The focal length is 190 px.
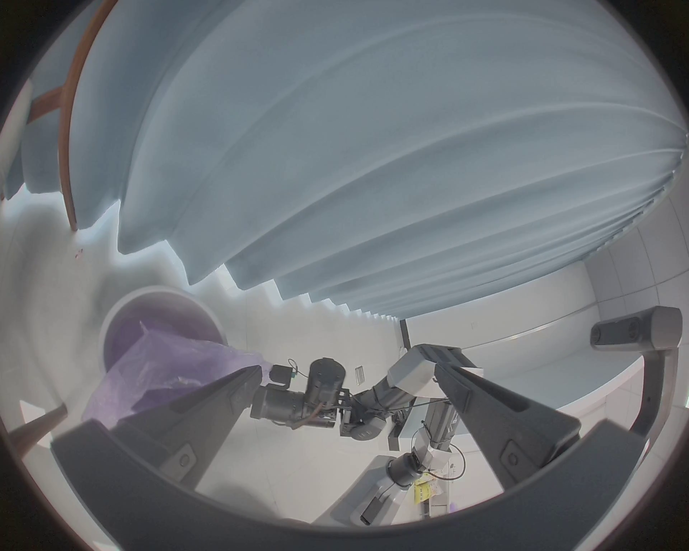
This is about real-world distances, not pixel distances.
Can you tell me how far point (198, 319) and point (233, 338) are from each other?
0.275 meters

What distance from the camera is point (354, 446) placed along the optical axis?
0.874 m

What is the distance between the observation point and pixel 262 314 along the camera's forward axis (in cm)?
66.7

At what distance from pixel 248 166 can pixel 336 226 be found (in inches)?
7.98

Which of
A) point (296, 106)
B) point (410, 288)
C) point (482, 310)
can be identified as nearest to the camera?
point (296, 106)

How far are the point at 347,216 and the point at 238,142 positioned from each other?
238mm

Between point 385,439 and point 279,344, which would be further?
point 385,439

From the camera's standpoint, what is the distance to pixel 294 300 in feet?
2.785

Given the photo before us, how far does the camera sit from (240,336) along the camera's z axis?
1.825 ft

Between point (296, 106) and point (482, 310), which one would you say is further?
point (482, 310)

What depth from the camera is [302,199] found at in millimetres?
244

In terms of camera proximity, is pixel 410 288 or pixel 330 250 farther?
pixel 410 288

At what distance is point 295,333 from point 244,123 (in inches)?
29.96

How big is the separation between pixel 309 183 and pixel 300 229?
0.606 feet

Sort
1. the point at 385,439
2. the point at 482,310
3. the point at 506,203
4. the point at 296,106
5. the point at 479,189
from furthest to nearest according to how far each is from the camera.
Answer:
the point at 482,310 → the point at 385,439 → the point at 506,203 → the point at 479,189 → the point at 296,106

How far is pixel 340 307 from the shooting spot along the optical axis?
3.975 ft

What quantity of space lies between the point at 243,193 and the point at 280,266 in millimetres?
242

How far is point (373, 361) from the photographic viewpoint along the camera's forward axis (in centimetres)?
143.4

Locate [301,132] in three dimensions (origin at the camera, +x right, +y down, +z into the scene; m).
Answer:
(-0.057, -0.187, 0.203)

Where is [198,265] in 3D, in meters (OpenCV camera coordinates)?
(-0.361, -0.023, 0.385)

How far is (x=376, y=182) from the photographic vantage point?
0.317 meters

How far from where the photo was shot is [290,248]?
1.450ft

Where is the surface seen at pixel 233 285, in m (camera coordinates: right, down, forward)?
(-0.391, 0.033, 0.587)
